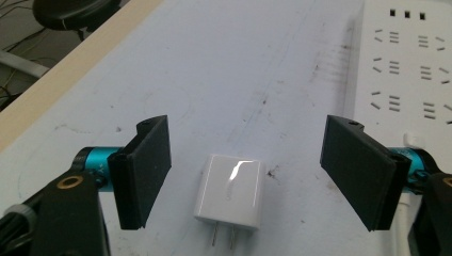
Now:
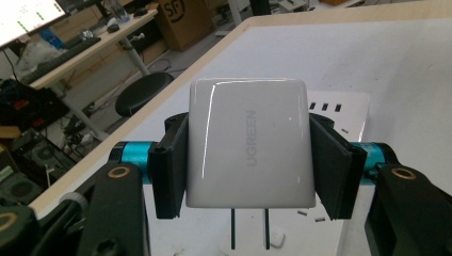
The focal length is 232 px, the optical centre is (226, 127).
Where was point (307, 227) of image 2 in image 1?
[440, 129]
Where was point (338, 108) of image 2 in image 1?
[422, 16]
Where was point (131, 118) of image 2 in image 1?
[115, 19]
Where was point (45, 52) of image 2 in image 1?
out of view
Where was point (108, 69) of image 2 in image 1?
out of view
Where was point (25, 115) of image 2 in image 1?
out of view
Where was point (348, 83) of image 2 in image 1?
out of view
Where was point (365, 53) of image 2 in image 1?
out of view
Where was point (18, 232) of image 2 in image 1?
on the gripper
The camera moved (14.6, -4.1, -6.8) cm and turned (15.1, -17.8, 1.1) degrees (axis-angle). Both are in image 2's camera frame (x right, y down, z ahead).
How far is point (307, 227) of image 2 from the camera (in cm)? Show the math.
Same point in image 1: (440, 129)
Lens distortion: small
Without the rotation = (440, 129) rotated by (-15.1, 17.8, -1.1) degrees = (655, 202)
Shift in x = 655 − 307 = 348 px
Pixels from centre = 655 − 226 = 429 px
Depth = (focal length × move right − pixels from centre × move ahead) / shift = (232 × 14.6 − 429 × (-6.8)) / 348 = (3387.2 − (-2917.2)) / 348 = 6304.4 / 348 = 18.1 cm
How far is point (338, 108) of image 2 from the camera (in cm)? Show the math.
Same point in image 1: (422, 16)
Lens distortion: small
Without the rotation = (422, 16) rotated by (-15.1, 17.8, -1.1) degrees = (555, 51)
Shift in x = 555 − 338 = 217 px
Pixels from centre = 555 − 226 = 329 px
Depth = (focal length × move right − pixels from centre × move ahead) / shift = (232 × 14.6 − 329 × (-6.8)) / 217 = (3387.2 − (-2237.2)) / 217 = 5624.4 / 217 = 25.9 cm
